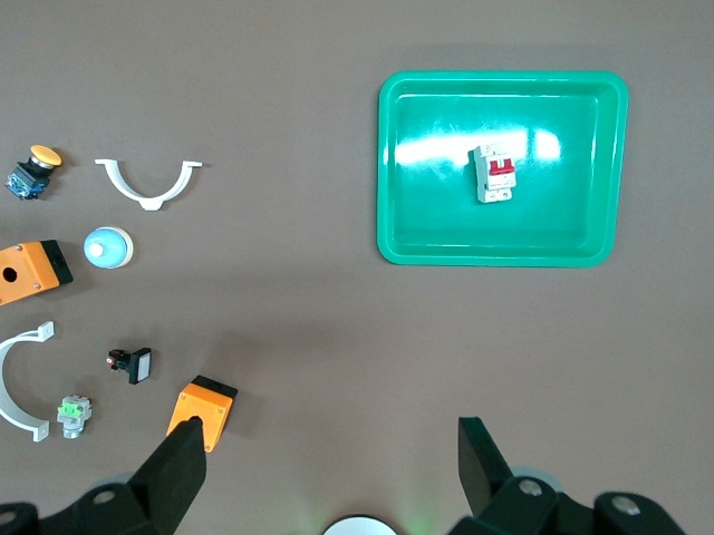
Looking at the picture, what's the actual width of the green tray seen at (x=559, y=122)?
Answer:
33.1 centimeters.
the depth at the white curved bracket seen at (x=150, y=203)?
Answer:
63.1 centimeters.
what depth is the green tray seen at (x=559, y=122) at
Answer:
60.3 centimeters.
